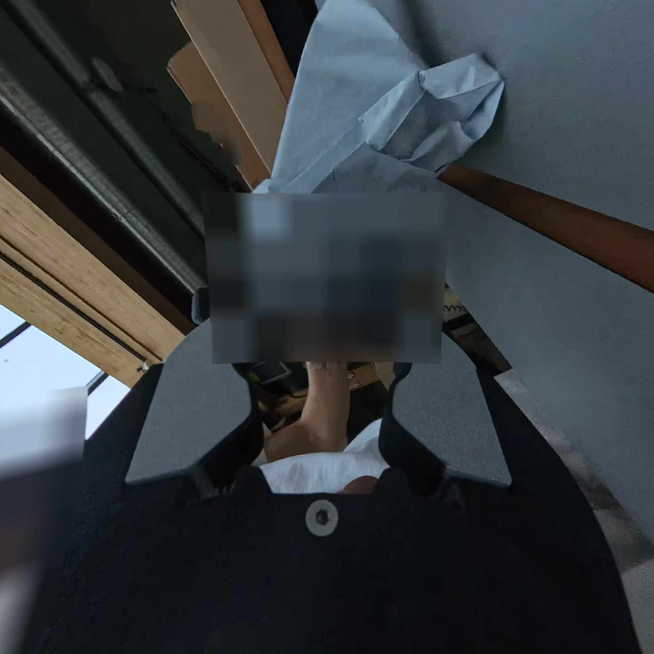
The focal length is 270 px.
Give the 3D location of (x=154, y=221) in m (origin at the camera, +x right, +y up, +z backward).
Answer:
(-1.683, 1.027, -2.682)

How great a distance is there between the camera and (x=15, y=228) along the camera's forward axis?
211.6 centimetres

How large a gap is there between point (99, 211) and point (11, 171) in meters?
0.532

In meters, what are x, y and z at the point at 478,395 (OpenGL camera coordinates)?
(0.044, -0.020, -0.079)

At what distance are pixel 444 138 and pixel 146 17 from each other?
4.759 m

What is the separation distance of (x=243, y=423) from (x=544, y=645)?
0.062 metres

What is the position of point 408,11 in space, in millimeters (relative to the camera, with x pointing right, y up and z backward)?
(46, 179, -155)

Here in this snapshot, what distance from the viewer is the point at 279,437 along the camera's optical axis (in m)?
0.469

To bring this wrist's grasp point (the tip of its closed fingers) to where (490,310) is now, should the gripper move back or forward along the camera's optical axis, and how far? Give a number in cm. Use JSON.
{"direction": "forward", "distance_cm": 10.1}

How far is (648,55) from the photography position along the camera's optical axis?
0.061m

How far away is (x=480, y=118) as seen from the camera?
0.394 ft

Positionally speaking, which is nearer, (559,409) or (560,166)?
(560,166)

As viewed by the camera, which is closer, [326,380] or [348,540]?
[348,540]

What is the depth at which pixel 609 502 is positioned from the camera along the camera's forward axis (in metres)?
0.171

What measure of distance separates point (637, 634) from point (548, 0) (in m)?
0.291

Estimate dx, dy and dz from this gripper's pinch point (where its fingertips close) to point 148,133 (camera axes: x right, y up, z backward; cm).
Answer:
(-202.2, 218.0, -296.0)

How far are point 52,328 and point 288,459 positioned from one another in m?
3.477

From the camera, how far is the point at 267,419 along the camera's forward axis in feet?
11.952

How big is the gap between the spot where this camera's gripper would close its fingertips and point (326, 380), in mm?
302

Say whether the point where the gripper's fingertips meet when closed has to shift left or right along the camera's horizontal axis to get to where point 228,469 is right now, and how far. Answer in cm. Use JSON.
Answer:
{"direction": "left", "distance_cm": 2.2}

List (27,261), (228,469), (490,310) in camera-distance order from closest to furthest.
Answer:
(228,469) → (490,310) → (27,261)

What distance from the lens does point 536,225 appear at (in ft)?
0.417

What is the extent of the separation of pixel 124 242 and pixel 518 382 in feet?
10.608

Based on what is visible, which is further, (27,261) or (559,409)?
(27,261)

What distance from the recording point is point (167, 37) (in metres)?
3.070

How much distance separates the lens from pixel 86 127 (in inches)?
92.17

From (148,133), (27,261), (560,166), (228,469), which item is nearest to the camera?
(228,469)
